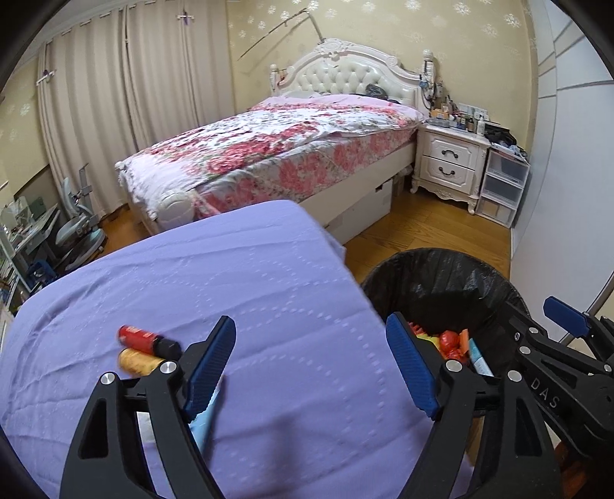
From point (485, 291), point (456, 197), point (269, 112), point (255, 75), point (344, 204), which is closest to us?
point (485, 291)

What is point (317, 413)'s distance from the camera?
0.424ft

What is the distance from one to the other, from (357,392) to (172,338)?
16.4 centimetres

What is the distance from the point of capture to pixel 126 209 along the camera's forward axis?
82.49 inches

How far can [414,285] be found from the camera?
352 millimetres

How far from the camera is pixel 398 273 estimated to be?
34.8cm

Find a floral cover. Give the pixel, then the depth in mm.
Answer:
(276, 149), 667 mm

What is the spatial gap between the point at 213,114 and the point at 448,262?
312.8 cm

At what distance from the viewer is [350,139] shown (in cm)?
88.0

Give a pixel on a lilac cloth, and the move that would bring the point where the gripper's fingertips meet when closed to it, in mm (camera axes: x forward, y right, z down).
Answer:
[238, 276], offset (105, -74, -16)

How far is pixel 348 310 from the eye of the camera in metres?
0.192

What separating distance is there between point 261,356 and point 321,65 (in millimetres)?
2570

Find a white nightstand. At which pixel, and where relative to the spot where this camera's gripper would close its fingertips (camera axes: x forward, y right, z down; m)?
(449, 161), offset (1.190, 0.961, -0.703)

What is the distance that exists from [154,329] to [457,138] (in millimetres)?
1744

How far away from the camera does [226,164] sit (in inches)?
22.56

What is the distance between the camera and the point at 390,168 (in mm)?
1294

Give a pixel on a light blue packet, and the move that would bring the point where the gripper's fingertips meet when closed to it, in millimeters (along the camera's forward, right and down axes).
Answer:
[205,418], offset (-9, -71, 75)

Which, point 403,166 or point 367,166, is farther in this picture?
point 403,166

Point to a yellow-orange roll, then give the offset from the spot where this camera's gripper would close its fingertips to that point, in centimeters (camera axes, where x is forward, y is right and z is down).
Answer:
(138, 363), offset (0.8, -13.8, 5.0)

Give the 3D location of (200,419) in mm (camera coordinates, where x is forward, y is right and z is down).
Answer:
(119, -74, 110)

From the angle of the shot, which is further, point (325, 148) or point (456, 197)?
point (456, 197)

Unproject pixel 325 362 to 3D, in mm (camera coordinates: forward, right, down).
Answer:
(158, 11, 76)

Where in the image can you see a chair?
[77,230]
